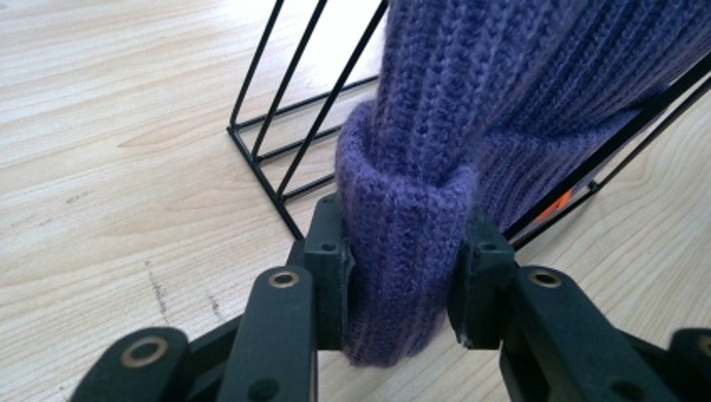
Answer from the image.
Depth order question: does point (577, 298) come after point (668, 225) going away from the camera? Write 1 for yes and 0 for no. -> 0
Guess how far point (690, 111) is from the lens. (in meters) -> 0.309 meters
Quick one: point (363, 151) nearer the lens than point (337, 36)? Write 1 for yes and 0 for no. -> 1
